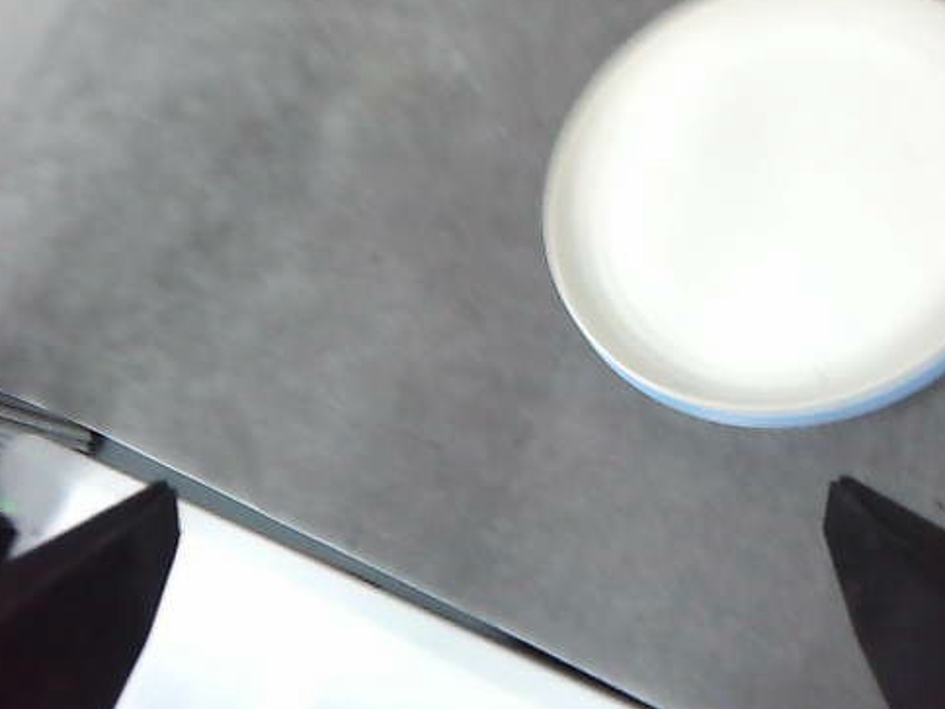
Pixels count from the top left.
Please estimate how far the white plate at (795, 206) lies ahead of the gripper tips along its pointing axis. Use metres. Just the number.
0.276
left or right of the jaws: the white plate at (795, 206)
right
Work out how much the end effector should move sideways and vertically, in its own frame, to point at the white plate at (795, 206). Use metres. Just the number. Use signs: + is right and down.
[0.130, 0.033]
